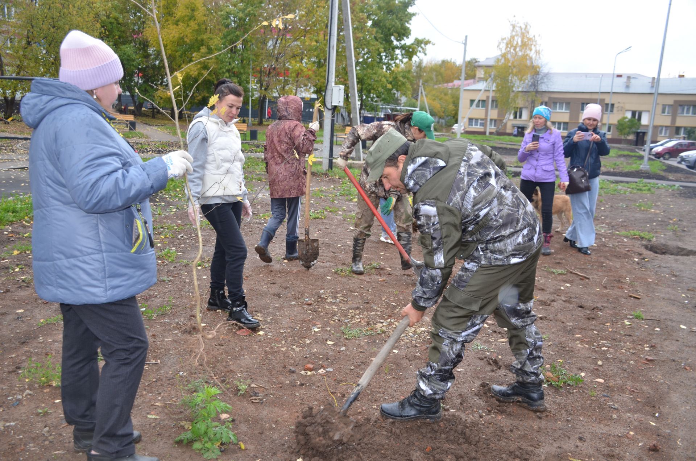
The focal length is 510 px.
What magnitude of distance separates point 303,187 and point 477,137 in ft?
147

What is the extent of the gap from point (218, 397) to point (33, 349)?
1.53 m

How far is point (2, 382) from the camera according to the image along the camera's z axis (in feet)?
10.8

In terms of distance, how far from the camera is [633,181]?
17109 millimetres

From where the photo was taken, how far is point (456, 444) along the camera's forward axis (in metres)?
2.97

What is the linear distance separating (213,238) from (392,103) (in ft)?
161

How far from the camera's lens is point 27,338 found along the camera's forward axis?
3.91m

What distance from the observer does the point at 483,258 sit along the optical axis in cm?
292

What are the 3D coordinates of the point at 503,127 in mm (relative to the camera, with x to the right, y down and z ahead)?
(19683, -12992, 64938)

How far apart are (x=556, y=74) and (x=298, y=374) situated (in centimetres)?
7543

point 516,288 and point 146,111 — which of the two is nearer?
point 516,288

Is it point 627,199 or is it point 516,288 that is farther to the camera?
point 627,199

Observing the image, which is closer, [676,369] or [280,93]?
[676,369]

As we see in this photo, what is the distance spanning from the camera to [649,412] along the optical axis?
3402mm

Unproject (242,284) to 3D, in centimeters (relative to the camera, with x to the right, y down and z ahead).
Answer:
(-89, 46, 434)

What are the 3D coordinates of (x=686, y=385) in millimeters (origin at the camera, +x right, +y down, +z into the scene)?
(2485, 1136, 3775)

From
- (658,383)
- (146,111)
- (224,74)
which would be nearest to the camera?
(658,383)

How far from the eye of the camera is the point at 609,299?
18.4ft

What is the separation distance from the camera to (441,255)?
107 inches

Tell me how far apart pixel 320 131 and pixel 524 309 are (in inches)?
1036

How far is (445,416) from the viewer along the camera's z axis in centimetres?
325

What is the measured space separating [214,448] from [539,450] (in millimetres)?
1842

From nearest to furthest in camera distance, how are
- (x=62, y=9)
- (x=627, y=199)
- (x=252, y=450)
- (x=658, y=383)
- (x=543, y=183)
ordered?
(x=252, y=450) < (x=658, y=383) < (x=543, y=183) < (x=627, y=199) < (x=62, y=9)
